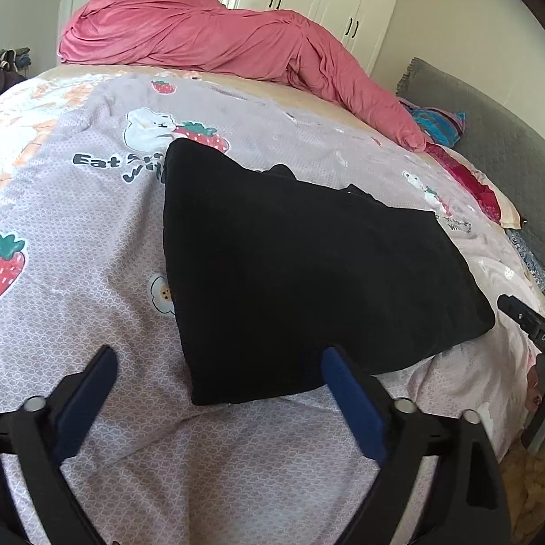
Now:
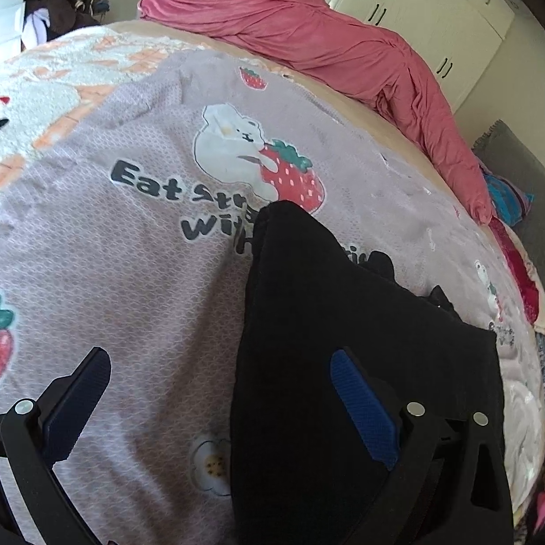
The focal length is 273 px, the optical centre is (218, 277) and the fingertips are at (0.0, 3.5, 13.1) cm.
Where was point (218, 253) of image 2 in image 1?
[146, 180]
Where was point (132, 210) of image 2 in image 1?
[90, 176]
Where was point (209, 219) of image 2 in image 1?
[138, 167]
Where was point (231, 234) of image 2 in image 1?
[153, 169]
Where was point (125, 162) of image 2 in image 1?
[80, 154]
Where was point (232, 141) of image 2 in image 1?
[150, 130]
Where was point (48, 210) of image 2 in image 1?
[37, 187]
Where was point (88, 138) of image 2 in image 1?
[52, 150]
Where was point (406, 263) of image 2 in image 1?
[314, 175]
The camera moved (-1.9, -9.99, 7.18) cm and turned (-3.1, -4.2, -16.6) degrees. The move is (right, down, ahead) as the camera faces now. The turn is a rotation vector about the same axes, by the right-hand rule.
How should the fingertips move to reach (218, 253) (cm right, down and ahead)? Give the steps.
Same point in image 1: (146, 180)
Lens distortion: too large to triangulate
Estimated depth ≈ 16.6 cm
Right of the camera = (x - centre x) · depth / focal length = (218 - 218) · 16.6 / 273 = 0.0 cm
Down from the camera = (y - centre y) · depth / focal length = (253 - 277) · 16.6 / 273 = -1.5 cm
Offset = (right, down, depth) - fingertips = (0.0, -1.5, 16.6) - (0.0, 3.5, 13.1) = (0.0, -5.0, 3.5) cm
If I closed now, would that point be between the fingertips? no
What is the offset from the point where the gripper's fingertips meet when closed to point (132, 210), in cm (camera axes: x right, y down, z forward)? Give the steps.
Same point in image 1: (90, 176)
Lens distortion: too large to triangulate
Estimated depth ≈ 16.6 cm
Right of the camera ≈ -5.6 cm
Down from the camera ≈ -4.3 cm
Offset = (right, down, depth) - fingertips = (-5.6, -4.3, 16.6) - (0.0, 3.5, 13.1) = (-5.6, -7.8, 3.5) cm
If I closed now, would that point be between the fingertips? no
